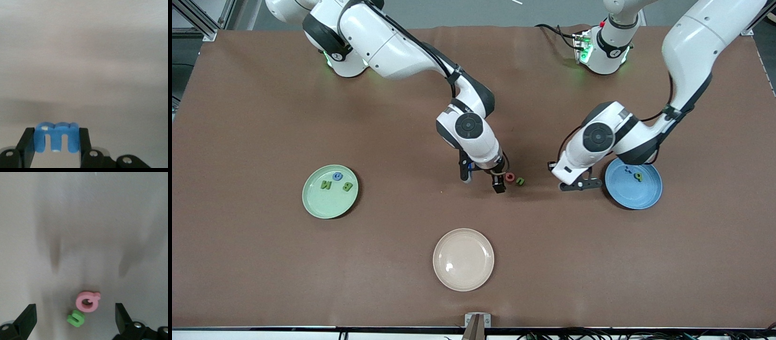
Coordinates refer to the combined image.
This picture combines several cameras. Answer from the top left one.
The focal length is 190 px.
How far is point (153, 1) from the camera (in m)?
0.18
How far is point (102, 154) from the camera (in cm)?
11.7
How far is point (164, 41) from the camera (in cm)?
18.7
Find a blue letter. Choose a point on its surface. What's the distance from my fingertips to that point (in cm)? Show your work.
Where the fingertips would meet: pixel (56, 145), depth ≈ 16.4 cm
Blue letter: pixel (57, 136), depth ≈ 14.7 cm
Ahead = object depth − fingertip depth = 14.7 − 16.4 = -1.7 cm
Right of the fingertips ≈ 0.2 cm
Down from the fingertips ≈ -1.3 cm
Total distance = √(ahead² + right² + down²) = √((-1.7)² + 0.2² + (-1.3)²) = 2.1 cm
